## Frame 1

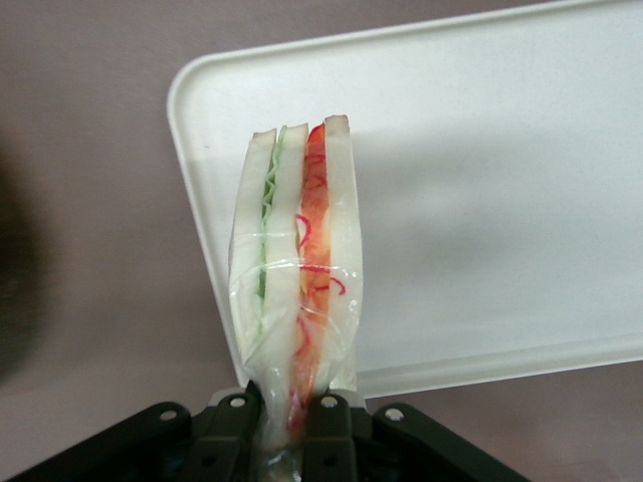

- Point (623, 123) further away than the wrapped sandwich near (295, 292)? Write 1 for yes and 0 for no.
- 1
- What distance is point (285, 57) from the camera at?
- In this image, the depth of point (285, 57) is roughly 24.0 cm.
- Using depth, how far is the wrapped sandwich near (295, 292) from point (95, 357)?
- The wrapped sandwich near (295, 292) and point (95, 357) sit about 25.8 cm from each other.
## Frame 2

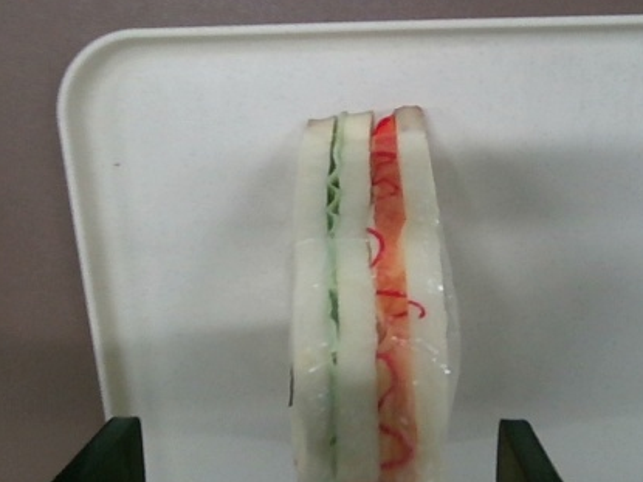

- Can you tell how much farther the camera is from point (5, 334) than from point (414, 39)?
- The camera's distance to point (5, 334) is greater than its distance to point (414, 39) by 5.1 cm.
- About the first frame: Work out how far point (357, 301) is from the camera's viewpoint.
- The z-distance from the camera to point (357, 301) is 13.6 cm.
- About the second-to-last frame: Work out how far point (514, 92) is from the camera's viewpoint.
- Point (514, 92) appears at a camera distance of 25.2 cm.
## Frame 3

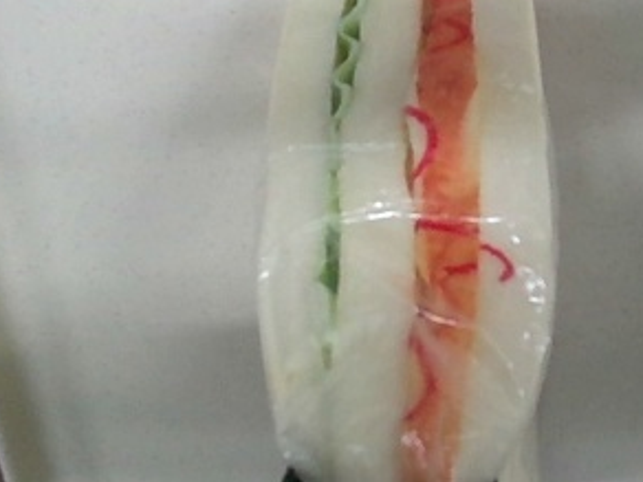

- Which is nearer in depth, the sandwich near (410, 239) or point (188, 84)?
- For the sandwich near (410, 239) versus point (188, 84), closer to the camera is the sandwich near (410, 239).
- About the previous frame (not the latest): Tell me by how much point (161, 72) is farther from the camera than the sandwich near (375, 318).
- Subtracting the depth of the sandwich near (375, 318) from that of point (161, 72) gives 7.0 cm.
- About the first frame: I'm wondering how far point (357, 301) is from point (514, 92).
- The distance from point (514, 92) to point (357, 301) is 20.1 cm.
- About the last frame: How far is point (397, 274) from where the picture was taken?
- The distance from the camera to point (397, 274) is 13.4 cm.
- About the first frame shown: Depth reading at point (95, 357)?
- In camera coordinates, point (95, 357) has a depth of 31.1 cm.
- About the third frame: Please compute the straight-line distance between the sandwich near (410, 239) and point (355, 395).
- Taking depth into account, the sandwich near (410, 239) and point (355, 395) are 2.5 cm apart.
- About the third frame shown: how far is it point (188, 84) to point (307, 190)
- Going straight from point (188, 84) to point (307, 190) covers 7.2 cm.
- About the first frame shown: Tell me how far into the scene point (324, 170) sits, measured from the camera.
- The camera sees point (324, 170) at a depth of 16.4 cm.
